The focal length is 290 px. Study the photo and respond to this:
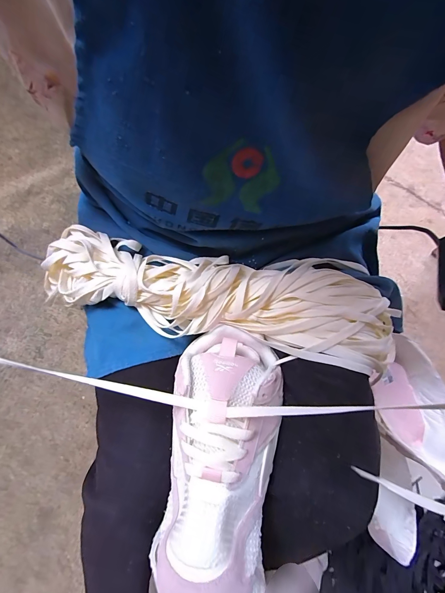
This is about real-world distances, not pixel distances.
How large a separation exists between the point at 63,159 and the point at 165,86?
108.0cm

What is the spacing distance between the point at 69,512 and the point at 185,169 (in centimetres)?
68.4

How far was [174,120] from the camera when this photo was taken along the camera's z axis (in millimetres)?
190

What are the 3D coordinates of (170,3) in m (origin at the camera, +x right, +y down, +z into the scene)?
(-0.026, -0.145, 0.142)

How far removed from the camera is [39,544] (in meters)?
0.539

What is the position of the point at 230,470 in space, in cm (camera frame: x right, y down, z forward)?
(0.6, 13.2, 21.8)

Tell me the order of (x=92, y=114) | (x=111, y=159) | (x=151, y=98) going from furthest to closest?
1. (x=111, y=159)
2. (x=92, y=114)
3. (x=151, y=98)

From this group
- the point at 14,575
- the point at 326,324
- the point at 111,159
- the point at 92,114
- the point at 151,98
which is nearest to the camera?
the point at 151,98

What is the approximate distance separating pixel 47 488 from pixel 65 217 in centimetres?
72.4

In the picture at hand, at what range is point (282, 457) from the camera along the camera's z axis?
9.84 inches

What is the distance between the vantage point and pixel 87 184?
35.1 cm

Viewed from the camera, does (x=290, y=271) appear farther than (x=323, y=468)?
Yes

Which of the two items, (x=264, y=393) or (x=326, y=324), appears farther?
(x=326, y=324)

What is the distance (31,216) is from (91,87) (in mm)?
879

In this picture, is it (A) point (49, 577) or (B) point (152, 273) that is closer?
(B) point (152, 273)

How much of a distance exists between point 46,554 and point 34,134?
1297 millimetres

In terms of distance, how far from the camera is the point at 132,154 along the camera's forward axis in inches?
8.52

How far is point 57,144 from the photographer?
41.99 inches

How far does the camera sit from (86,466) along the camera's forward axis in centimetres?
60.1

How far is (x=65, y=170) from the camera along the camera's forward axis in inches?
39.67

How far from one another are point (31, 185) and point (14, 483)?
868mm

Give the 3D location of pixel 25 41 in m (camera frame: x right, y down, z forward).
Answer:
(-0.124, -0.160, 0.180)

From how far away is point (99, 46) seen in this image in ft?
0.530
